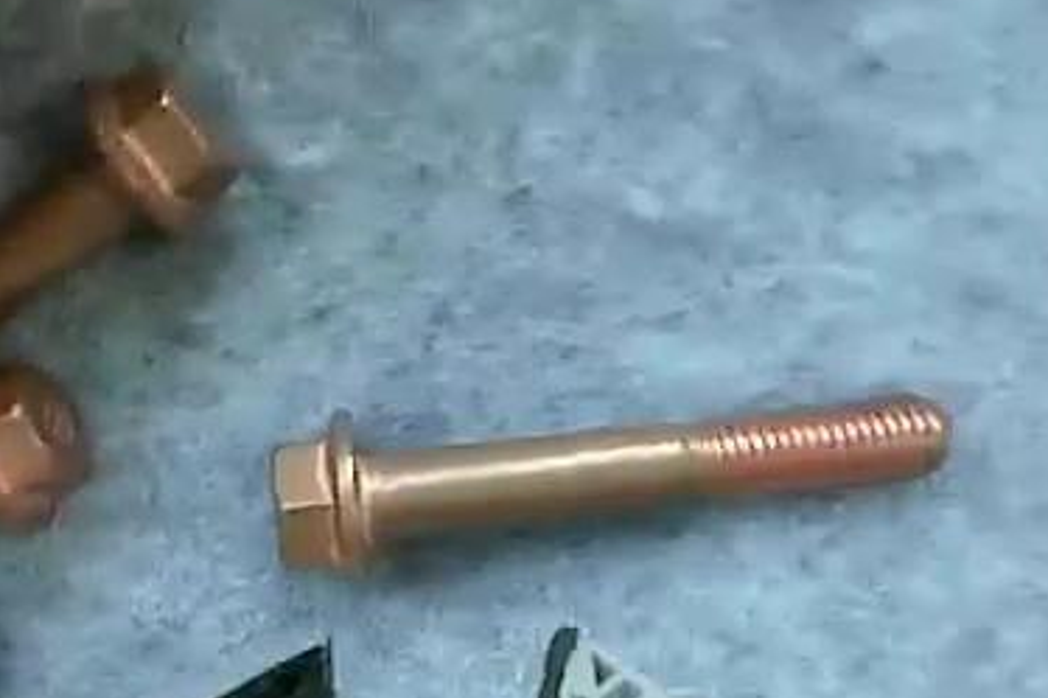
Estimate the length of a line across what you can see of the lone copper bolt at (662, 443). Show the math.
True size ≈ 7.2 cm
Opposite edges: (276, 505), (929, 401)
Size in pixels = √((929 − 276)² + (505 − 401)²) = 661 px
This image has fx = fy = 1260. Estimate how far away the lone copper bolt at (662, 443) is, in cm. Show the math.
Distance = focal length × true size ÷ size in pixels = 1260 × 7.2 ÷ 661 = 13.7 cm
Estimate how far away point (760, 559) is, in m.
0.15
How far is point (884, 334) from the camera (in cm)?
14.1
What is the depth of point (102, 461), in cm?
14.8
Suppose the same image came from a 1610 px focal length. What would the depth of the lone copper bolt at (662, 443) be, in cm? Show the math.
Distance = focal length × true size ÷ size in pixels = 1610 × 7.2 ÷ 661 = 17.5 cm
